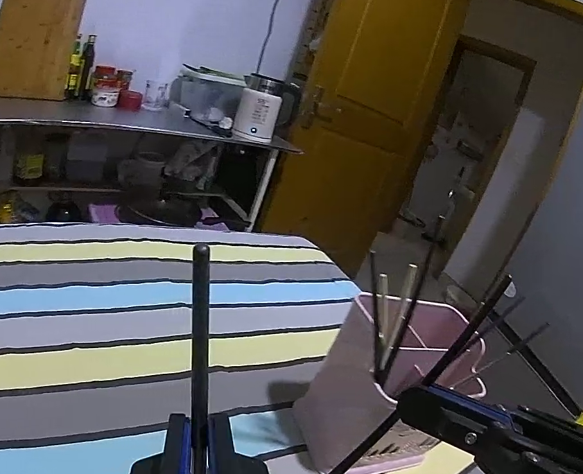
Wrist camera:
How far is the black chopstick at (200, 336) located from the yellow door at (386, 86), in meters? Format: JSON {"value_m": 1.85}
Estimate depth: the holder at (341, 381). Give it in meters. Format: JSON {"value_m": 0.32}
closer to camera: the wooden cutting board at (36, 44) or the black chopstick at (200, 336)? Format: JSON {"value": "black chopstick"}
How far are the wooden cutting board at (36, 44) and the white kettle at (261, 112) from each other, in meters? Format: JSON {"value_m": 0.85}
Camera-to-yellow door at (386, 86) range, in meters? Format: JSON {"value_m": 1.72}
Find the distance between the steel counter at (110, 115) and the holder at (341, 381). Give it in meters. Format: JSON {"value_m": 1.17}
